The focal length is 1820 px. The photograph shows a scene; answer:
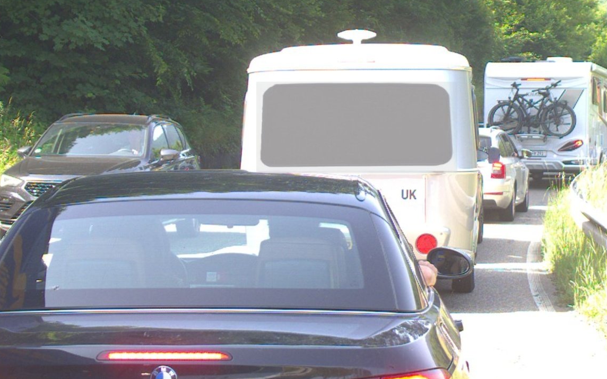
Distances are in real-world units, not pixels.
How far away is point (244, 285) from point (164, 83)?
3220 cm

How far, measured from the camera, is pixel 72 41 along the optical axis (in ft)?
112

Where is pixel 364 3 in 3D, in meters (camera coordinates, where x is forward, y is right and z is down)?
(47.66, 1.59, -4.85)

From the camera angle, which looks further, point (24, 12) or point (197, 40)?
point (197, 40)

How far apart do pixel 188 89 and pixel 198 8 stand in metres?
2.00

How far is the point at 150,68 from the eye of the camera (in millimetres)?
36542

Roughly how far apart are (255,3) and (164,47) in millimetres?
3337

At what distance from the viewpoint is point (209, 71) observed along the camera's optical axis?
1487 inches

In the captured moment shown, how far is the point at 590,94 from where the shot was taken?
38684 mm

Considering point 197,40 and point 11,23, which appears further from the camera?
point 197,40

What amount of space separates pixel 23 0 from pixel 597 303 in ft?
71.4

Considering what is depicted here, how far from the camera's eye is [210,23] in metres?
39.3

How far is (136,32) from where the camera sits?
35108 millimetres

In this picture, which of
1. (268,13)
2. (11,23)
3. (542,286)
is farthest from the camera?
(268,13)

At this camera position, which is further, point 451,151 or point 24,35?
point 24,35

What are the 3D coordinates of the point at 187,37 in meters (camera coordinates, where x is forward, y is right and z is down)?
(39.14, -2.50, -3.25)

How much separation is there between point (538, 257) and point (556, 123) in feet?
56.9

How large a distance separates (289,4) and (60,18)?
8193 mm

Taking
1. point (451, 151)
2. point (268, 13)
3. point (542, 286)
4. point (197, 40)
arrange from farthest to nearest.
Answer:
point (268, 13) > point (197, 40) > point (542, 286) > point (451, 151)

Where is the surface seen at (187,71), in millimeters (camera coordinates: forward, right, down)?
(37212, -2385, -2399)

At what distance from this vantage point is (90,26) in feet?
112

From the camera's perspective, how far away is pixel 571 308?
15.3 meters

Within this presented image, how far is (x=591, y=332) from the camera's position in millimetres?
13566
